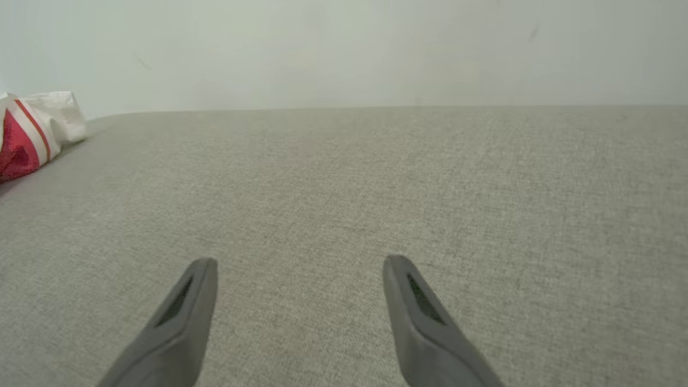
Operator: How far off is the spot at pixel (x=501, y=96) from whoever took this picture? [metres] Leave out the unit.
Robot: 0.471
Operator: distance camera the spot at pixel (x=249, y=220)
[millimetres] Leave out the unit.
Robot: 211
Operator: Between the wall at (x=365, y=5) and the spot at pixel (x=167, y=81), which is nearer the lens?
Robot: wall at (x=365, y=5)
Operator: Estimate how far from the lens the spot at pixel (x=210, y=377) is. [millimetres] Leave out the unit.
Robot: 135
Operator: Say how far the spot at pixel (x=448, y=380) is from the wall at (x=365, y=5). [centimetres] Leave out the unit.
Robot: 47.8
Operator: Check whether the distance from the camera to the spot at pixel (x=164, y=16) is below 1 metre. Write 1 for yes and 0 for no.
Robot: 1
